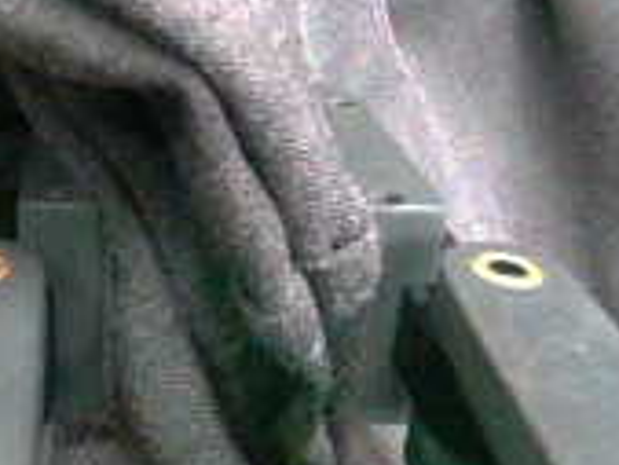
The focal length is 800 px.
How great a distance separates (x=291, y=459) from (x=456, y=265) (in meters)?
0.03

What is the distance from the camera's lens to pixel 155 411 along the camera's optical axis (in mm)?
82

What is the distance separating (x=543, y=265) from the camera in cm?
8.2

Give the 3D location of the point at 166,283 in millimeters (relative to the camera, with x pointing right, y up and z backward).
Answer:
(-15, -5, -84)

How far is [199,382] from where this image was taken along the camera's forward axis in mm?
84

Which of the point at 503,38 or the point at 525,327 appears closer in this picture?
the point at 525,327

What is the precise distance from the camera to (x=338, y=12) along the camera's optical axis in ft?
0.38

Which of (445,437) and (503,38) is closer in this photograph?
(445,437)

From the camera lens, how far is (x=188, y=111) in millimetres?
70

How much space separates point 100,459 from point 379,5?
0.08 m

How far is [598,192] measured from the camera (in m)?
0.17

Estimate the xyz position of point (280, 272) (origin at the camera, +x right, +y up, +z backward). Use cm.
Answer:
(-0.3, -0.4, -7.6)

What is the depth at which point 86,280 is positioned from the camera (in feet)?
0.26

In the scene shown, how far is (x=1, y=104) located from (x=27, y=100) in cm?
1.7

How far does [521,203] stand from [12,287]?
0.409ft

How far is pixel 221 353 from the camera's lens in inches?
3.32

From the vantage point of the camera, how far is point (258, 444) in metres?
0.09

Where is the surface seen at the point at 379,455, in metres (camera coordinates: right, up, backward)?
(0.007, -0.024, -0.093)

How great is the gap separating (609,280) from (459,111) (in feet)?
0.15

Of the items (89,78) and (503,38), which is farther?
(503,38)

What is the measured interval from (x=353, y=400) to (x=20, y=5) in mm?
54
